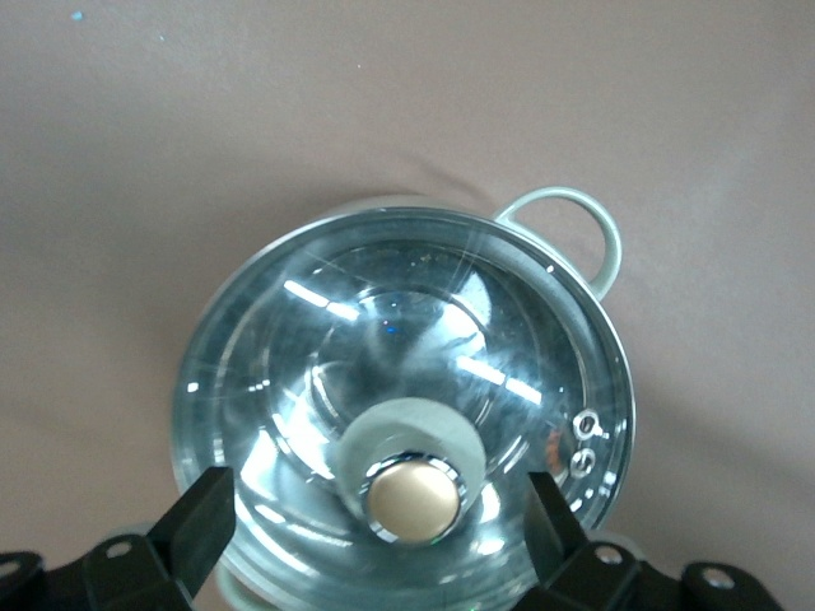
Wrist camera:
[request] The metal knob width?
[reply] 1.5 in.
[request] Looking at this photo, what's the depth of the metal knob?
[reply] 8.0 in.
